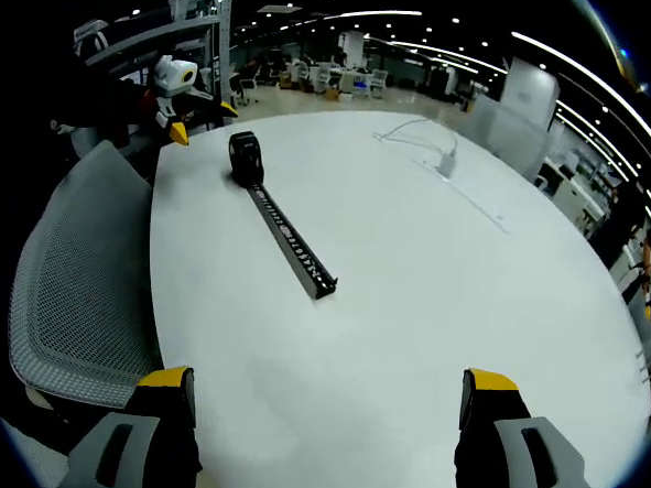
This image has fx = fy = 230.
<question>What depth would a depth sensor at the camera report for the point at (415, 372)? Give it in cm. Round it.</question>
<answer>Its depth is about 19 cm.</answer>
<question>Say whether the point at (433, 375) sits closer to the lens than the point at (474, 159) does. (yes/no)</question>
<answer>Yes.</answer>
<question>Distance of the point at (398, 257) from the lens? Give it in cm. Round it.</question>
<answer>Roughly 29 cm.</answer>
